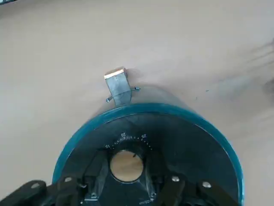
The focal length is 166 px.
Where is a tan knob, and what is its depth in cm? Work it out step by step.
Pixel: (126, 164)
Edge pixels: (115, 154), (138, 177)
Size in the image = √((138 - 115)² + (177 - 154)²) = 33 px
Real size ≈ 3.0 cm
Distance = focal length × real size / size in the image = 166 × 3.0 / 33 = 15.1 cm
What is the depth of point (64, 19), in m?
0.397
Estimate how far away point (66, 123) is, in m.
0.437
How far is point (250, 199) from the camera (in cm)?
46.2
